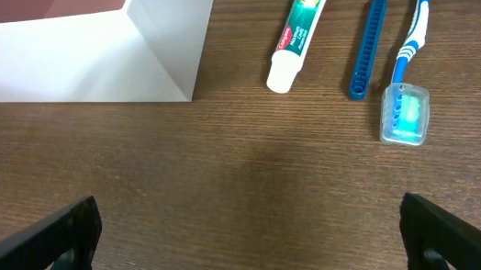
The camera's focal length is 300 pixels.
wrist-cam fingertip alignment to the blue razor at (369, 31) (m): 0.089 to the right and 0.030 up
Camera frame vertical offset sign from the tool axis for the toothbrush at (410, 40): up
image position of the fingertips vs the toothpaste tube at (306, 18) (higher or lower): lower
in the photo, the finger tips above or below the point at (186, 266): above
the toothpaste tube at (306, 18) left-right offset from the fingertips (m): 0.045 to the right
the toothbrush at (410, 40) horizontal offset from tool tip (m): 0.111 to the right
